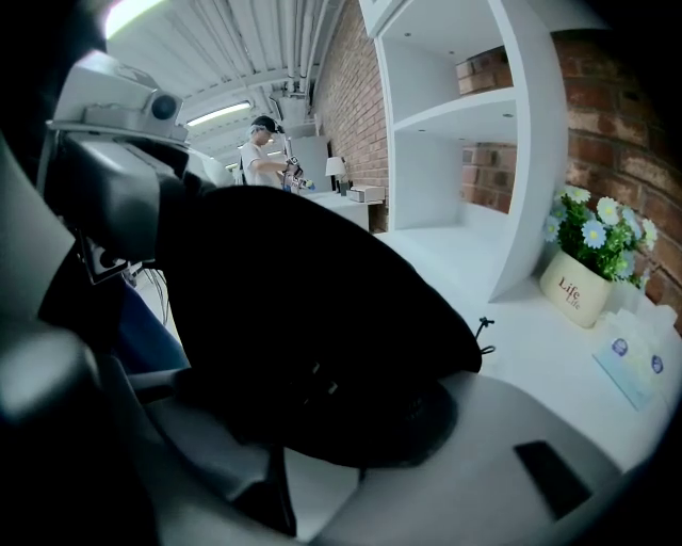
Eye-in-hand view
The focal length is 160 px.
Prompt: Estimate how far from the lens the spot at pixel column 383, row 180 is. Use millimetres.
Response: 955

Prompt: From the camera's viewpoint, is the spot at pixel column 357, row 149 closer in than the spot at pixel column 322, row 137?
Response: yes

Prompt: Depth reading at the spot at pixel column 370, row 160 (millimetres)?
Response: 1037

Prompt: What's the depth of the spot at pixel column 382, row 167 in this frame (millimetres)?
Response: 928

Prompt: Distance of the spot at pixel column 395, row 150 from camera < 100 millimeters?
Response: no

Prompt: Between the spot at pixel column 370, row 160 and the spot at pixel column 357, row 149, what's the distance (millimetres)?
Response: 275

